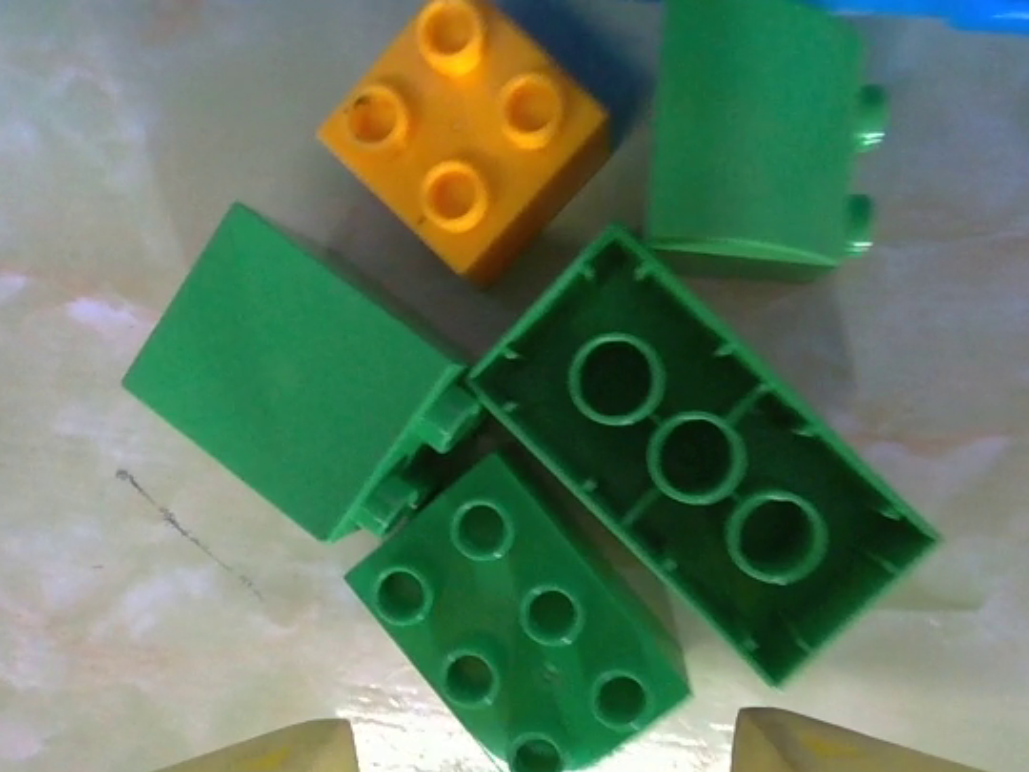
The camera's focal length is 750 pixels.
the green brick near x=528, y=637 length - 1.8in
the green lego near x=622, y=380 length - 2.5in
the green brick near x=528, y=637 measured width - 1.2in
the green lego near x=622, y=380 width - 1.2in
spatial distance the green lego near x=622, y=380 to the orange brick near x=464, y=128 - 1.7in
